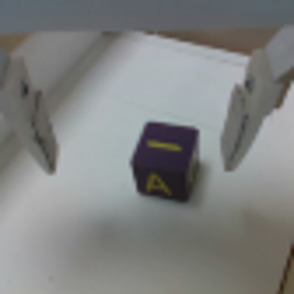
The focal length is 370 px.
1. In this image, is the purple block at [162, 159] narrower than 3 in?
yes
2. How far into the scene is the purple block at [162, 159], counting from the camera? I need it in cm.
21.8 cm
